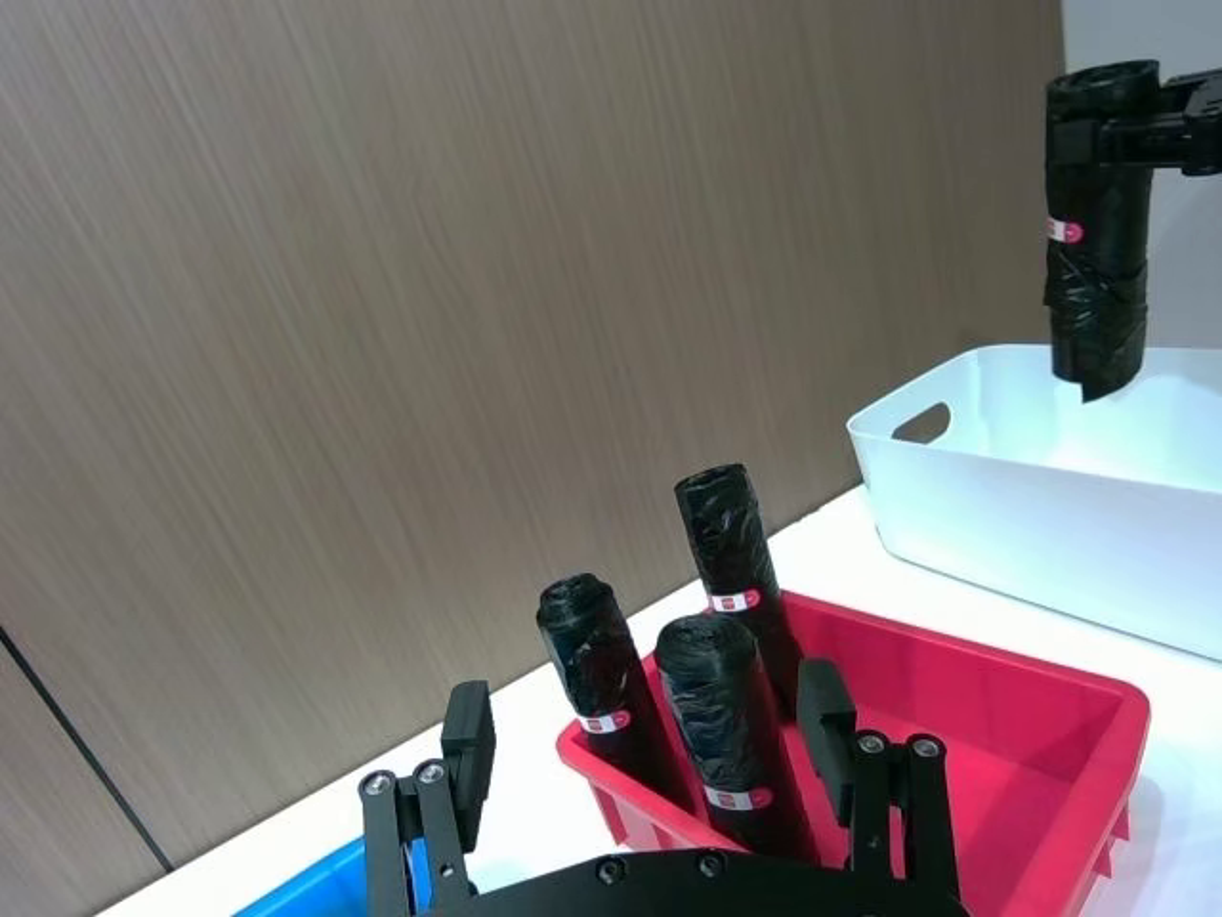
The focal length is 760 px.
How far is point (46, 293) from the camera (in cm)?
43.2
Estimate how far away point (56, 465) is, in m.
0.448
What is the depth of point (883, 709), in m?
0.431
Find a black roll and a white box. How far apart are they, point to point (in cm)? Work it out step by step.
Black roll: at (715, 682), depth ≈ 28.4 cm
White box: at (1075, 507), depth ≈ 44.2 cm
Difference in the image plane ≈ 24.1 cm
Depth difference = 44.2 - 28.4 = 15.8 cm
Distance = √(difference in the image plane² + depth difference²) = √(24.1² + 15.8²) = 28.8 cm
